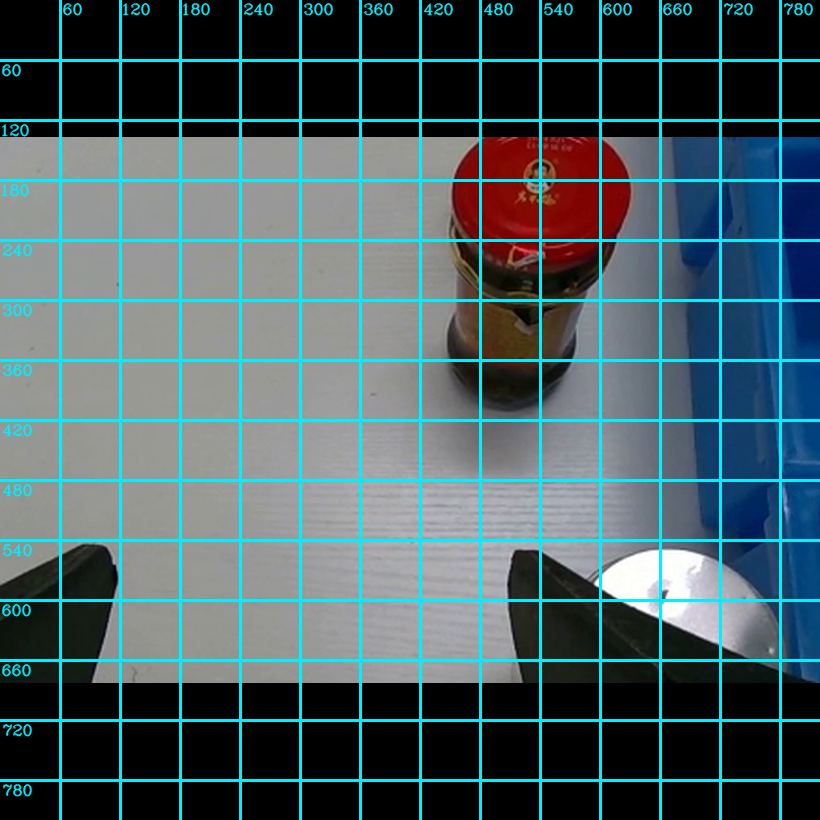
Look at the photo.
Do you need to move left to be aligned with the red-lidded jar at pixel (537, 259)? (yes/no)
No

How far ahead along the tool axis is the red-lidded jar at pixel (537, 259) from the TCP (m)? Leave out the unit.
0.147

